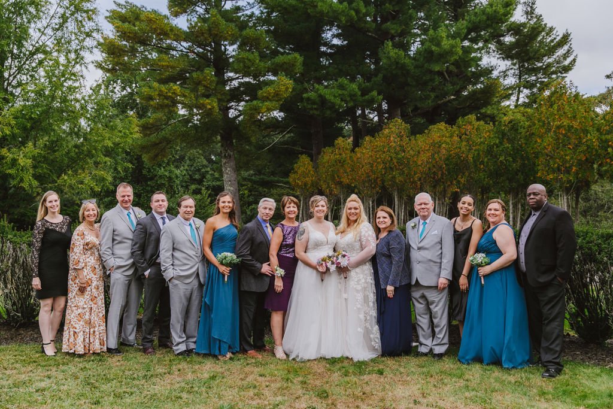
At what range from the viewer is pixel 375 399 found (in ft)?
15.4

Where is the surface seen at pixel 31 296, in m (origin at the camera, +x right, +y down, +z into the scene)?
(-4.63, 1.55, 7.83)

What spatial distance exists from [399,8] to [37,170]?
18.8 meters

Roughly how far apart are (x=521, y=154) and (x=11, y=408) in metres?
17.2

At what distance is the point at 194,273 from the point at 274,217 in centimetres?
2297

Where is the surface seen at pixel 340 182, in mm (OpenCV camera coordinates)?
(1792, -1153, 24219)

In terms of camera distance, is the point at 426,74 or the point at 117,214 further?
the point at 426,74

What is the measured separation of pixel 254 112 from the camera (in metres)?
19.3

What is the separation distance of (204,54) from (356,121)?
1077 cm

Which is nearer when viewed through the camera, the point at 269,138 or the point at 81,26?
the point at 81,26

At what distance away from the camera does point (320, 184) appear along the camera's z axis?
24719 mm

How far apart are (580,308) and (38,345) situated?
7796mm

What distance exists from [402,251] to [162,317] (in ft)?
11.9

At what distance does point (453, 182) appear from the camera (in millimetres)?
19766

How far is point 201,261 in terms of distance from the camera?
21.2 ft

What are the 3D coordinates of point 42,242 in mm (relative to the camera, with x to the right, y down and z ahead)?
(-3573, 511, 6305)

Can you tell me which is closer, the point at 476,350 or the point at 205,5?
the point at 476,350

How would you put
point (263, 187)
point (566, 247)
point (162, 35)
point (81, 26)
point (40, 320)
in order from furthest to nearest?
point (263, 187) > point (81, 26) > point (162, 35) > point (40, 320) > point (566, 247)

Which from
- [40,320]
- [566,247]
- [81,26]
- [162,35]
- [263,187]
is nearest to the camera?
[566,247]

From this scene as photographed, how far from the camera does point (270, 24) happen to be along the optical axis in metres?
23.4

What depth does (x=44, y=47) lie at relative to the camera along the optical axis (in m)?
21.8

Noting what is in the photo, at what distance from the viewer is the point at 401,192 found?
71.6 ft

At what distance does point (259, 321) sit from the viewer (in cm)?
681
